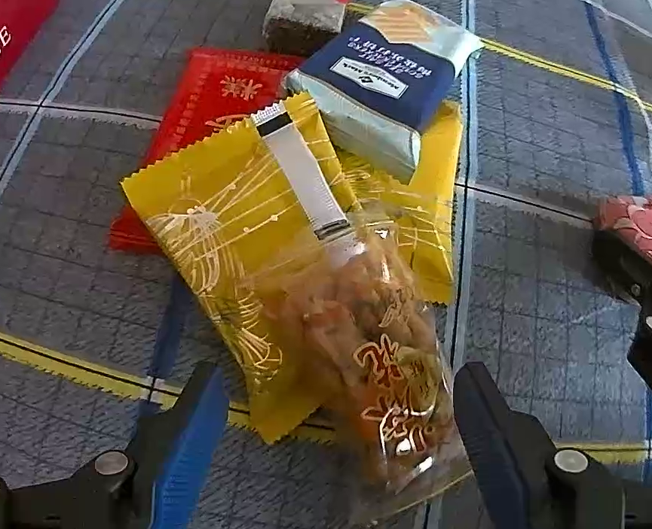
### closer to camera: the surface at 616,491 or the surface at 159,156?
the surface at 616,491

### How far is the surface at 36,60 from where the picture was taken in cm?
19.7cm

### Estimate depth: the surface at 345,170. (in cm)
16.7cm

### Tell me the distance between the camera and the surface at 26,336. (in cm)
14.9cm

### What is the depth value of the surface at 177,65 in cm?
20.4cm

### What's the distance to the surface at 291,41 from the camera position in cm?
19.9cm

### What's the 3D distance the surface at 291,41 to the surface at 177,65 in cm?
5.7cm

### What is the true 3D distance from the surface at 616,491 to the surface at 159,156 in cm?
17.9cm

